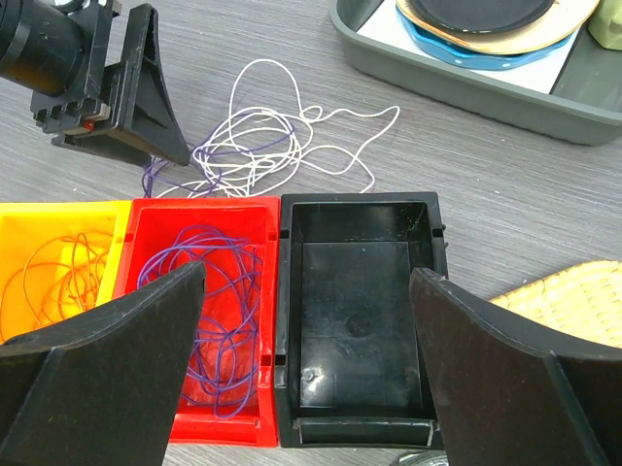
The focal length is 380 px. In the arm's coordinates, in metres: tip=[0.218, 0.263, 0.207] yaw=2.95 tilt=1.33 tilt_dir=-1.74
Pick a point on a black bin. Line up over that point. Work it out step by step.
Black bin: at (351, 381)
Spot straight below the gripper: (332, 352)
Offset right in the picture ≈ 0.015 m
Offset up in the picture ≈ -0.023 m
Picture right, in the arm's axes = (cos(yaw), sin(yaw)) = (cos(2.95), sin(2.95)) = (-0.982, 0.190)
Picture up, in the arm's axes = (-sin(yaw), cos(yaw)) = (-0.190, -0.982)
Move = offset right * picture right + offset up * picture up = 0.015 * (-0.982, 0.190) + (-0.023) * (-0.190, -0.982) = (-0.010, 0.025) m
New position = tip + move = (0.218, 0.263) + (-0.010, 0.025) = (0.208, 0.288) m
Distance to move = sqrt((-0.010)^2 + 0.025^2) = 0.027 m
Lined up before the move (within 0.02 m)? 0.027 >= 0.02, so no
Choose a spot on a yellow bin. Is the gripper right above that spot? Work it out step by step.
Yellow bin: at (59, 248)
Spot straight below the gripper: (332, 352)
Offset right in the picture ≈ -0.254 m
Offset up in the picture ≈ 0.092 m
Picture right, in the arm's axes = (cos(yaw), sin(yaw)) = (cos(2.95), sin(2.95)) = (-0.982, 0.190)
Picture up, in the arm's axes = (-sin(yaw), cos(yaw)) = (-0.190, -0.982)
Move = offset right * picture right + offset up * picture up = -0.254 * (-0.982, 0.190) + 0.092 * (-0.190, -0.982) = (0.232, -0.139) m
New position = tip + move = (0.218, 0.263) + (0.232, -0.139) = (0.450, 0.124) m
Distance to move = sqrt(0.232^2 + (-0.139)^2) = 0.270 m
Lined up (within 0.02 m)? 0.270 >= 0.02, so no
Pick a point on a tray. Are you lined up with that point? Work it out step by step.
Tray: at (579, 112)
Spot straight below the gripper: (332, 352)
Offset right in the picture ≈ 0.224 m
Offset up in the picture ≈ 0.190 m
Picture right, in the arm's axes = (cos(yaw), sin(yaw)) = (cos(2.95), sin(2.95)) = (-0.982, 0.190)
Picture up, in the arm's axes = (-sin(yaw), cos(yaw)) = (-0.190, -0.982)
Move = offset right * picture right + offset up * picture up = 0.224 * (-0.982, 0.190) + 0.190 * (-0.190, -0.982) = (-0.256, -0.144) m
New position = tip + move = (0.218, 0.263) + (-0.256, -0.144) = (-0.038, 0.119) m
Distance to move = sqrt((-0.256)^2 + (-0.144)^2) = 0.294 m
Lined up (within 0.02 m)? 0.294 >= 0.02, so no
